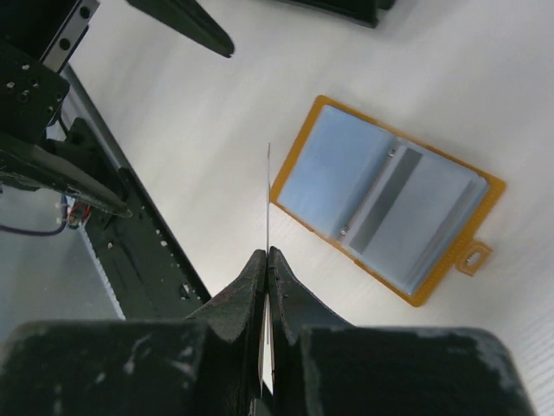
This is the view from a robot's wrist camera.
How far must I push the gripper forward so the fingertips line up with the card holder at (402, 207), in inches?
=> About 3.1 inches, forward only.
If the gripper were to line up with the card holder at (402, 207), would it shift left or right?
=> From what I can see, right.
